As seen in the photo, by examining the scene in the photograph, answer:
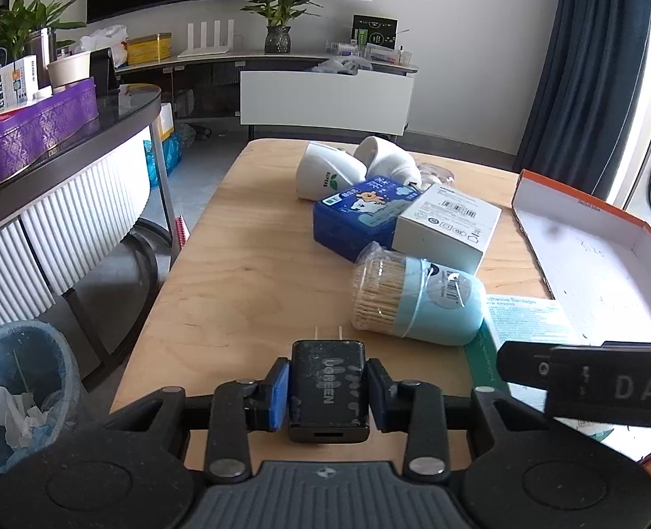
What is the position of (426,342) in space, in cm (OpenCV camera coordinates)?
(5.8, 4.4, 18.8)

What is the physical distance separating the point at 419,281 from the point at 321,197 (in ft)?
0.50

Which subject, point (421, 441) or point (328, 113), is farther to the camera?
point (328, 113)

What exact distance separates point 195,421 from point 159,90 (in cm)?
62.6

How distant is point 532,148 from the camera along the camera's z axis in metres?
1.44

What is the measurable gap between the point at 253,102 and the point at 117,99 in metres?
0.67

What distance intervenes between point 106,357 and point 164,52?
1.31 metres

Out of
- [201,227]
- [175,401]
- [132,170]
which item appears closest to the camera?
[175,401]

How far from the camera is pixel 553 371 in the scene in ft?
0.26

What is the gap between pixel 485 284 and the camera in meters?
0.24

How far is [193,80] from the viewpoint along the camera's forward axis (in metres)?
1.25

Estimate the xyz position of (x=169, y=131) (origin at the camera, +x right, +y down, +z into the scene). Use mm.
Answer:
(-595, -524, 1154)

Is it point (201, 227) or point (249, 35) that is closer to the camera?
point (201, 227)

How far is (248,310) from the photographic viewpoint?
0.20 metres

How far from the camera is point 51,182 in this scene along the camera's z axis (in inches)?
10.78

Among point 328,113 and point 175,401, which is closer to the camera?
point 175,401

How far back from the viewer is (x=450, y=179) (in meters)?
0.33

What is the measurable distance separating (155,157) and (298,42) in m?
1.05

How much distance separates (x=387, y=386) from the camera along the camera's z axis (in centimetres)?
10.6

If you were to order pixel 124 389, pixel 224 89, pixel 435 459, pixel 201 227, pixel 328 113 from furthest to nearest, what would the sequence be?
1. pixel 224 89
2. pixel 328 113
3. pixel 201 227
4. pixel 124 389
5. pixel 435 459

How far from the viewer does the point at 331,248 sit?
25.3 centimetres

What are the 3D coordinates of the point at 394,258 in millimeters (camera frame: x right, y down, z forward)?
(36, -3, 176)

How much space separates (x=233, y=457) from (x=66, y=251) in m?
0.46
